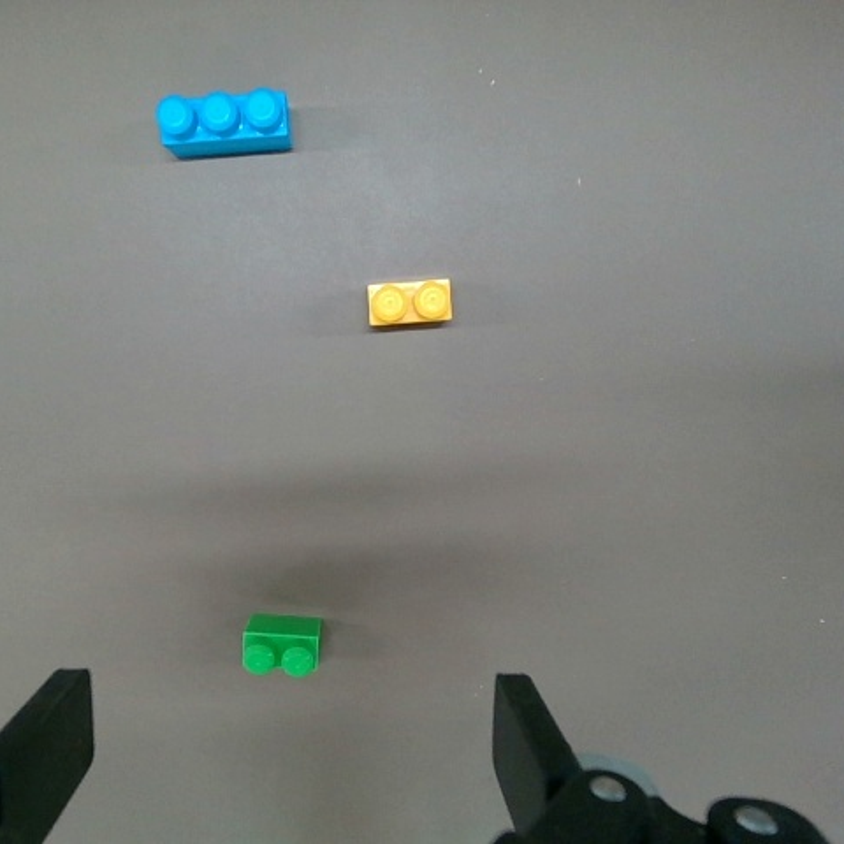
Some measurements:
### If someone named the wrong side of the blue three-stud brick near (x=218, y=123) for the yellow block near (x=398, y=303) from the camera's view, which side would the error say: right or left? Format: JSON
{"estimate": "left"}

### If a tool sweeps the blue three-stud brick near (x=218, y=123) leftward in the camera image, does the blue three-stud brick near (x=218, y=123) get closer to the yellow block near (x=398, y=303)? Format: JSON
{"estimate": "no"}

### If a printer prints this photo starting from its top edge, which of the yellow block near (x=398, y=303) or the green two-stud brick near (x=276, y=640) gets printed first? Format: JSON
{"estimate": "the yellow block"}

